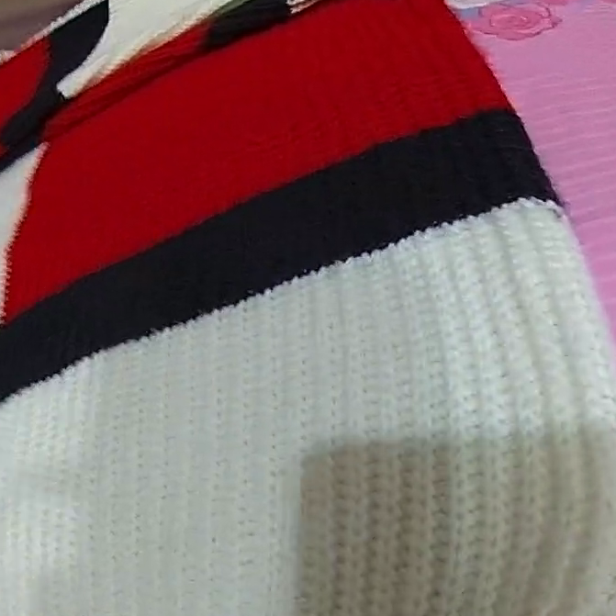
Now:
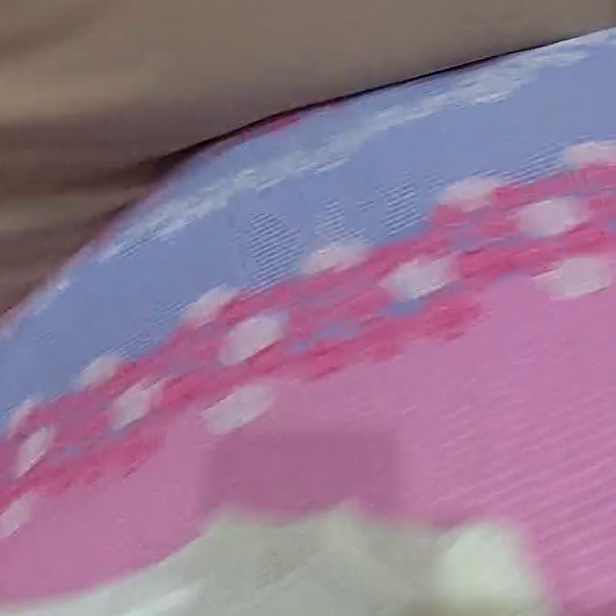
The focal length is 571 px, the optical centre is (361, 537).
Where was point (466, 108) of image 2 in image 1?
out of view
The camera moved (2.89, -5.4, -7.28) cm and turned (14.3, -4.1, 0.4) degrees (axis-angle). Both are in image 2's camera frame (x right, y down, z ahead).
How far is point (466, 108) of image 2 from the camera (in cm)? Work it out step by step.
Same point in image 1: out of view, so can't triangulate
Estimated depth: about 34.4 cm
